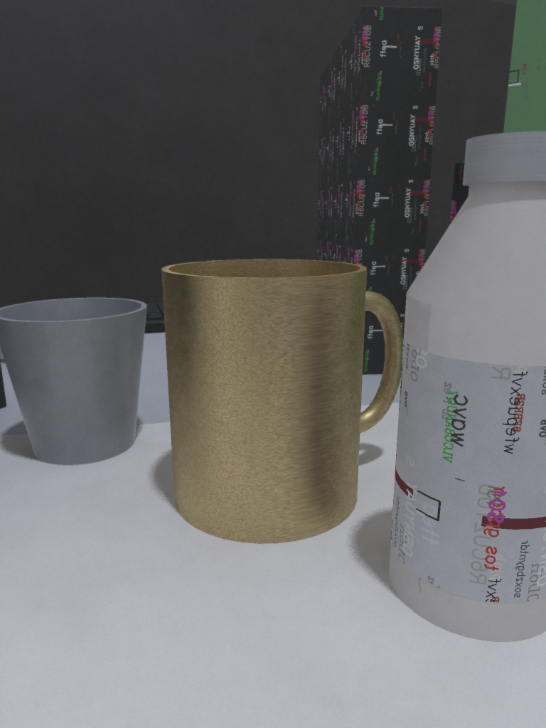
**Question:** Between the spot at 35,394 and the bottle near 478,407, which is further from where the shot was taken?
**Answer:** That would be the spot at 35,394.

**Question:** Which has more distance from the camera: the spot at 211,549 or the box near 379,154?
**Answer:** The farther one is the box near 379,154.

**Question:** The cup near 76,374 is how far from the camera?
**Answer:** The cup near 76,374 sits about 28.1cm away.

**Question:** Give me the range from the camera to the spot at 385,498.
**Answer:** Somewhere near 26.5cm.

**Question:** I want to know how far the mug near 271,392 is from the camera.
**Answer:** Close to 21.1cm.

